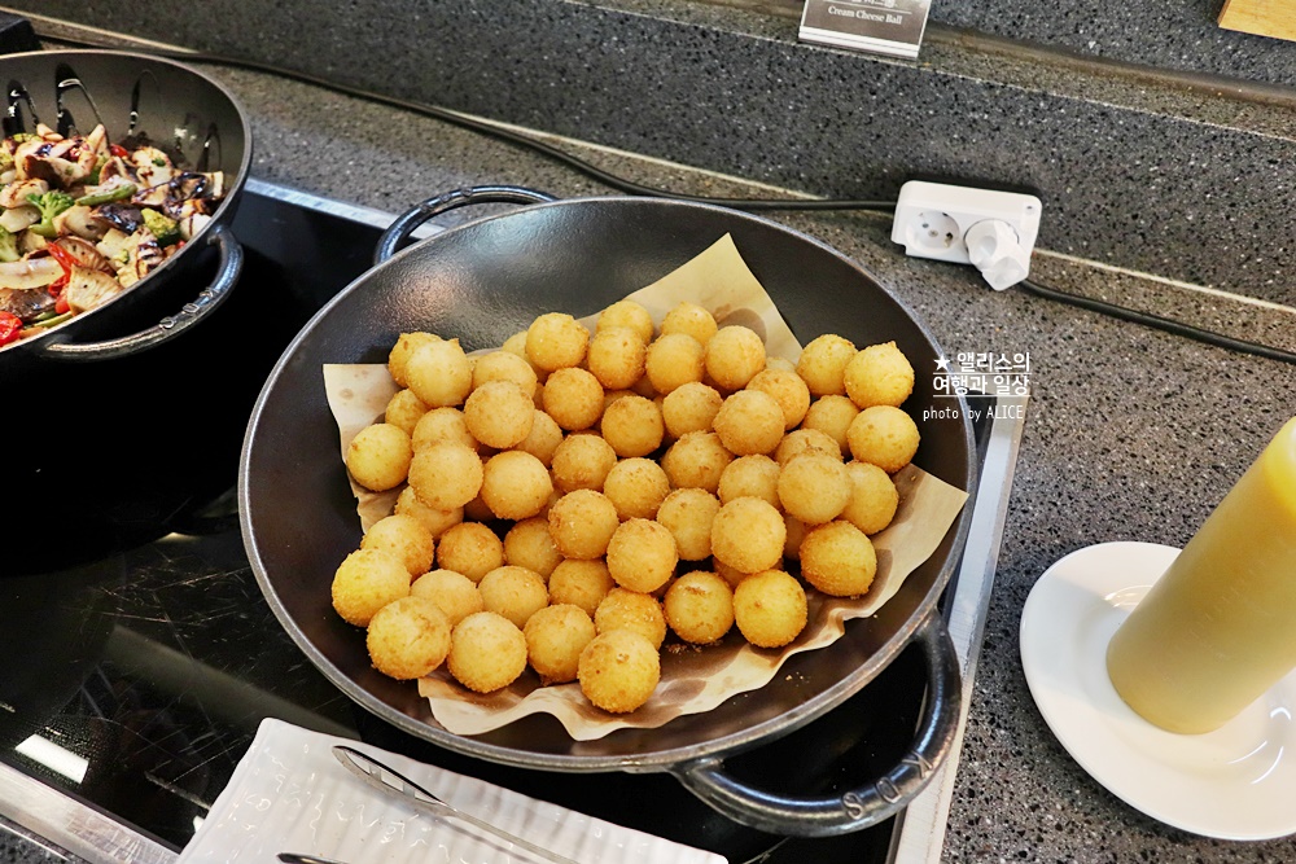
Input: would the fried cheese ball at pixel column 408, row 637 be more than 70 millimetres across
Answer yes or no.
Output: No
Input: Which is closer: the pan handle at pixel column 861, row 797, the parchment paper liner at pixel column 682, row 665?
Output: The pan handle
